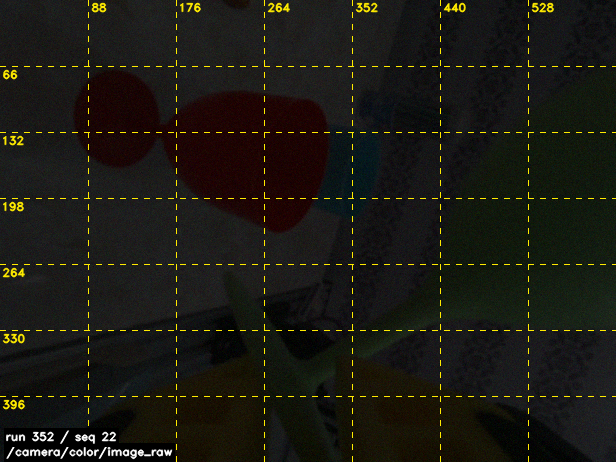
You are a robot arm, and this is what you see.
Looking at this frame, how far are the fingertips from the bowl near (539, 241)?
Roughly 71 mm
